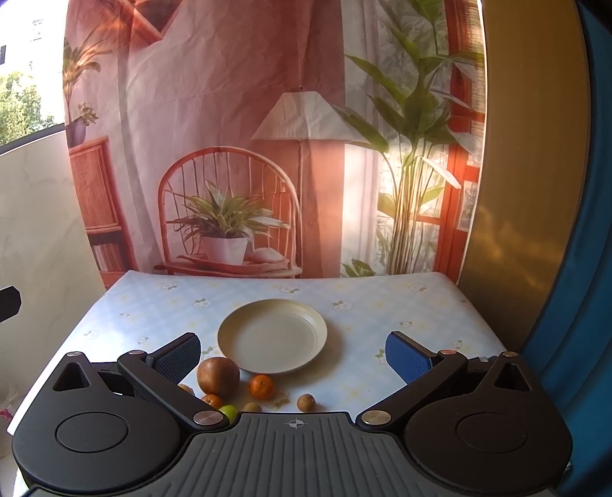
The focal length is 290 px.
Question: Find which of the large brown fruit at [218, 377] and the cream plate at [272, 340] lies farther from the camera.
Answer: The cream plate

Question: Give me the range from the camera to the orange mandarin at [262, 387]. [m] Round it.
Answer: 0.39m

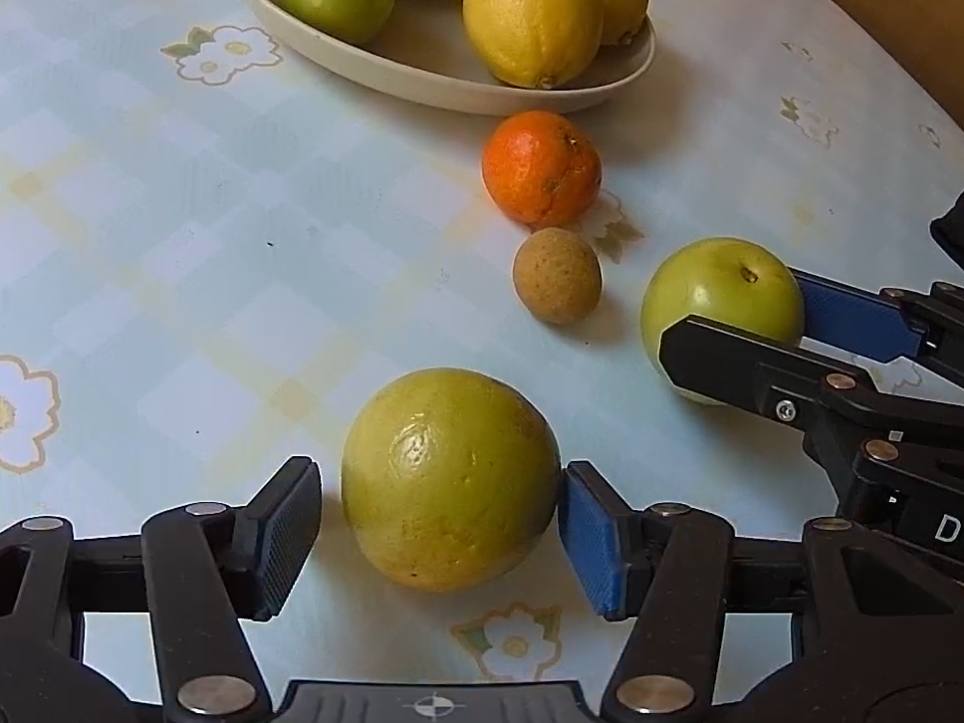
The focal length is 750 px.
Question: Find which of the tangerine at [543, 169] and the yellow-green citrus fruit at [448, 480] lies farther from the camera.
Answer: The tangerine

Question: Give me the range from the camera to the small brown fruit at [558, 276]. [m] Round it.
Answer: 0.21m

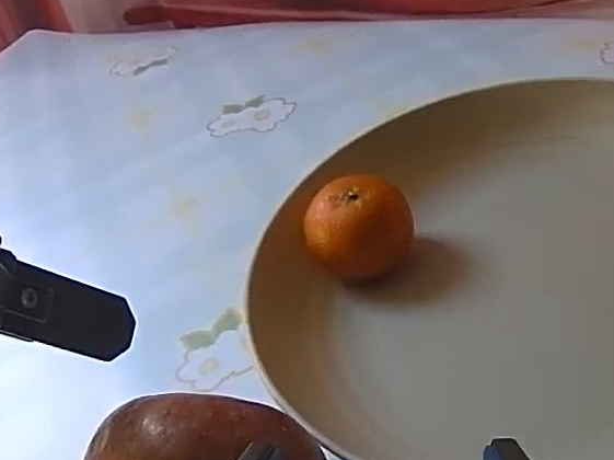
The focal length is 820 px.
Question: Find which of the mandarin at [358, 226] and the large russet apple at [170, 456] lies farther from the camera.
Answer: The mandarin

